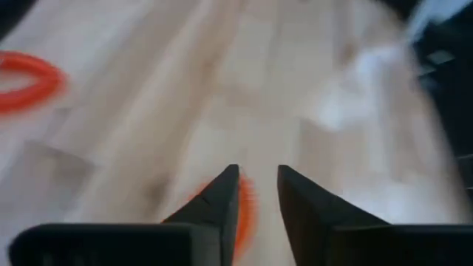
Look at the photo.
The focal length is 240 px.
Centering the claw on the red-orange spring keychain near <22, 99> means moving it 5 inches left and 1 inch up.
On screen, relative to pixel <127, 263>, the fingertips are higher.
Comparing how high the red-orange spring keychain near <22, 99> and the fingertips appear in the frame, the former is higher.
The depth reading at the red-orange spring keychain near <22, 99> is 5 inches.
